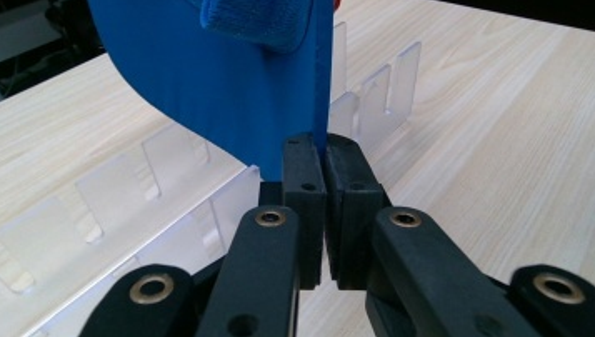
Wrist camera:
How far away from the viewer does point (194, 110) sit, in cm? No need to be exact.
Roughly 19 cm.
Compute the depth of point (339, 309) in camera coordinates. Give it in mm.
Roughly 197 mm.
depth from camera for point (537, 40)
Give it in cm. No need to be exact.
Roughly 36 cm.
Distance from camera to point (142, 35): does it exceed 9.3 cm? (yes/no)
Yes.
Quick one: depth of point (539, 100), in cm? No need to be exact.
Roughly 30 cm.
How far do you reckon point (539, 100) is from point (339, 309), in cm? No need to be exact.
Roughly 24 cm.
